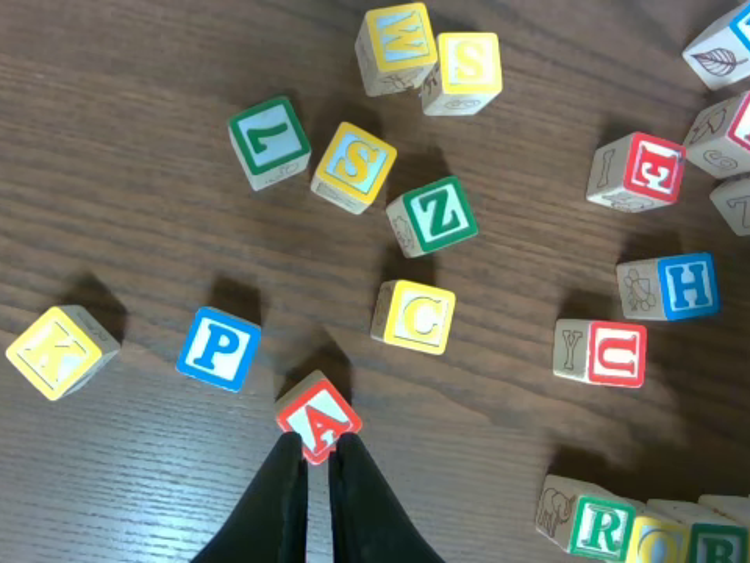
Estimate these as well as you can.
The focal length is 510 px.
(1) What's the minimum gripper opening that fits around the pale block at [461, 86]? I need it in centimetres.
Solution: About 3.4 centimetres across.
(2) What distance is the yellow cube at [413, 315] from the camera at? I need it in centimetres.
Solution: It's roughly 23.4 centimetres from the lens.
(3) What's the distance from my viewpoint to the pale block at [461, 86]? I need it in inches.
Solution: Approximately 9.5 inches.
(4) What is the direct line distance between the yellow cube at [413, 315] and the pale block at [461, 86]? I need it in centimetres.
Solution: Around 11.1 centimetres.
